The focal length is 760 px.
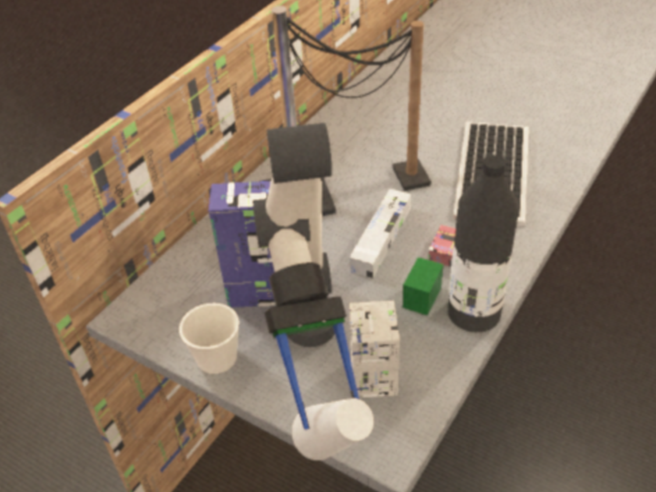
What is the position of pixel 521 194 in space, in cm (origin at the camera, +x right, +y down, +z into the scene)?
(36.7, -9.8, 144.3)

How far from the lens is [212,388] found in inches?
46.06

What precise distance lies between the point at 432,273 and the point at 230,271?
327 mm

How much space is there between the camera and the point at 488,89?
1.730m

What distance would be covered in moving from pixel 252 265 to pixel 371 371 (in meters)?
0.264

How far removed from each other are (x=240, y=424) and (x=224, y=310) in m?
0.904

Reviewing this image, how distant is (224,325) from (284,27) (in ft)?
1.586

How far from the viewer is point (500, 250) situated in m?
1.100

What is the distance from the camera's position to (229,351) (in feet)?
3.801

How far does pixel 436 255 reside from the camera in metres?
1.328

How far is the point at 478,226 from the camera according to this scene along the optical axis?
42.14 inches

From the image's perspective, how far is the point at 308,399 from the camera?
3.763ft

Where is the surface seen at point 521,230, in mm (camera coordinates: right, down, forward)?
(354, -28, 1391)

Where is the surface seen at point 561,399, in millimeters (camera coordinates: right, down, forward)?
(622, 407, 2017)

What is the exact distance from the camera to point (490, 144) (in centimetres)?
155.5

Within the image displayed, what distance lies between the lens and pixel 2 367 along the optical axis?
2.183 m

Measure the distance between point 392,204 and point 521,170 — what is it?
0.929 feet

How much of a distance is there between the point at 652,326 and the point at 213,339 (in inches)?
57.87
